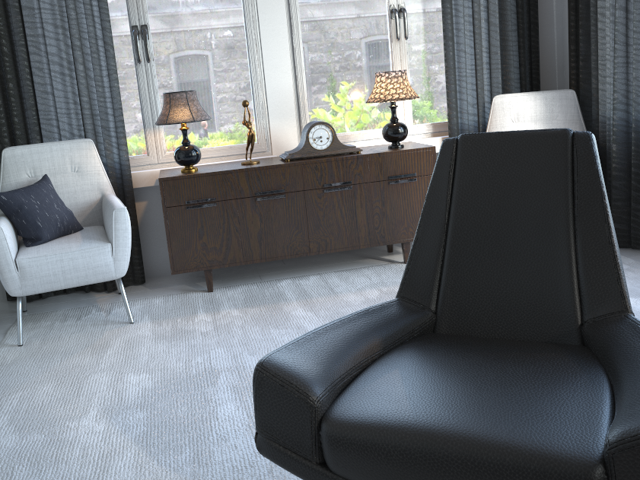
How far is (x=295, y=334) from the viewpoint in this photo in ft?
8.93

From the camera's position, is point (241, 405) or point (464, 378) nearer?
point (464, 378)

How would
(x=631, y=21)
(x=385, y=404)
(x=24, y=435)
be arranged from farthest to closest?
(x=631, y=21) > (x=24, y=435) > (x=385, y=404)

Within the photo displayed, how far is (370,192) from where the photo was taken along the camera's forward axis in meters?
3.42

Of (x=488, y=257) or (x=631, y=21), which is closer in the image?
(x=488, y=257)

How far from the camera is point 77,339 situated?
2.89 metres

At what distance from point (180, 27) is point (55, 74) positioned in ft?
2.30

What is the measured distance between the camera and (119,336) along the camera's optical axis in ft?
9.44

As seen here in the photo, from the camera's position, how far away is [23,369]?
8.55 ft

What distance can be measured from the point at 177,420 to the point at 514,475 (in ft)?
4.05

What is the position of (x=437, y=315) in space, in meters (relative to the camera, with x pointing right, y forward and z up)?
(0.30, 1.71, -0.19)

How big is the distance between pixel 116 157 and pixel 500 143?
2357 millimetres

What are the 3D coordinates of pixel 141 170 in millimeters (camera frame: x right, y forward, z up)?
(-974, 3646, 383)

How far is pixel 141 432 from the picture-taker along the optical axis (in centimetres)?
204

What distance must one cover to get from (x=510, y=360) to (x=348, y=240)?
2.01 metres

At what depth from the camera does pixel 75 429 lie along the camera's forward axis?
6.87 feet

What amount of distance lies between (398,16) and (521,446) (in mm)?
2996

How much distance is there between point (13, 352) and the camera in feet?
9.19

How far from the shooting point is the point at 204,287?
3.50m

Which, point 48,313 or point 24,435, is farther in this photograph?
point 48,313

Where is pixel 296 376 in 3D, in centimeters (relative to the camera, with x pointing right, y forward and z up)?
(-5, 134, -27)

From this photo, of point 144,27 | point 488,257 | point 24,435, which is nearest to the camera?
point 488,257

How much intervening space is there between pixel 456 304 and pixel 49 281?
190 centimetres
